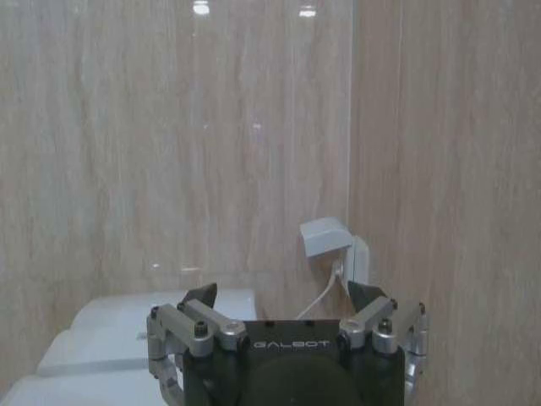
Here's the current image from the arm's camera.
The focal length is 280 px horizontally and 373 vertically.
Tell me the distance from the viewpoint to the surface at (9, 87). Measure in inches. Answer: 28.0 inches.
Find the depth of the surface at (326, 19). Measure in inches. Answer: 29.5 inches.
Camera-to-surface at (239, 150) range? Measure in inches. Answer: 29.5 inches.
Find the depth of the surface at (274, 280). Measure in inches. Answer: 31.3 inches.
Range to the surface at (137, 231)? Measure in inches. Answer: 29.6 inches.
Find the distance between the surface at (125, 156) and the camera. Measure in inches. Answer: 28.6 inches.
